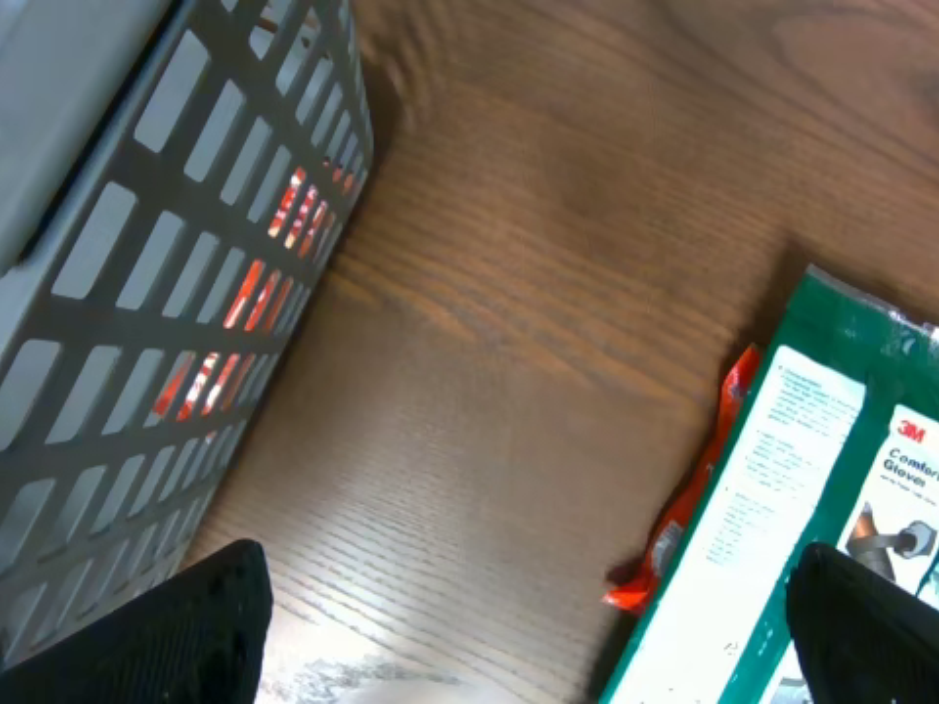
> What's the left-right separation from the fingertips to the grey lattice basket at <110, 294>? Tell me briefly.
Probably 9.6 cm to the left.
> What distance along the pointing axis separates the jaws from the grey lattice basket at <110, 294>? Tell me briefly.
Approx. 6.7 cm.
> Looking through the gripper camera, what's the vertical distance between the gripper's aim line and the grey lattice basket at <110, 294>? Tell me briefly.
Roughly 1.9 cm up.
